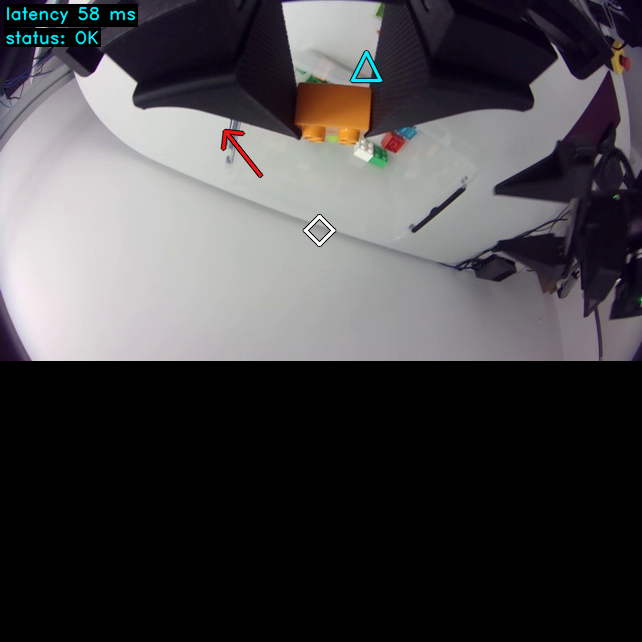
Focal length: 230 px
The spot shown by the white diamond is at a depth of 0.641m.
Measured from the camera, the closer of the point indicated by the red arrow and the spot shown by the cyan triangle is the spot shown by the cyan triangle.
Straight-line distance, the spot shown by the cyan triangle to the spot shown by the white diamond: 0.452m.
